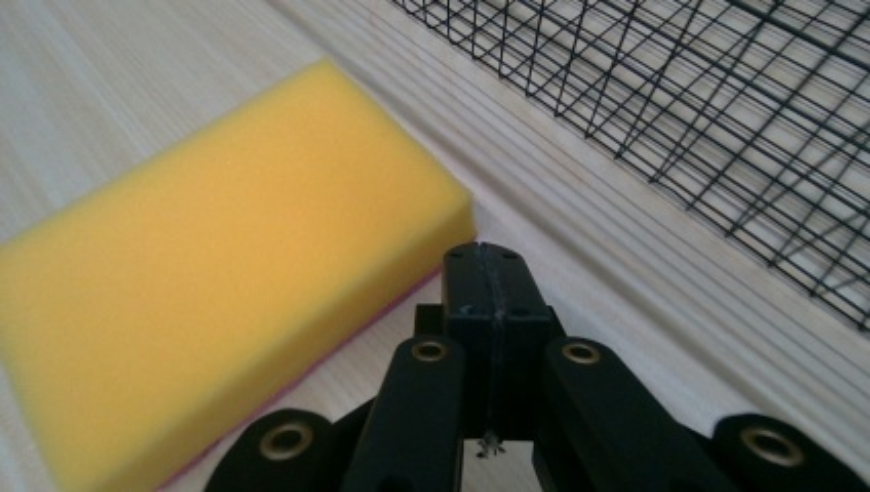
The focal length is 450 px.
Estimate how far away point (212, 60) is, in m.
0.180
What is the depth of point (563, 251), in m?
0.136
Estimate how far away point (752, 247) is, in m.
0.133
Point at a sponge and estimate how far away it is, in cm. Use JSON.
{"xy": [214, 255], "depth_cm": 10.9}
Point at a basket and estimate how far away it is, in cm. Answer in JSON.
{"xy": [700, 113], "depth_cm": 14.5}
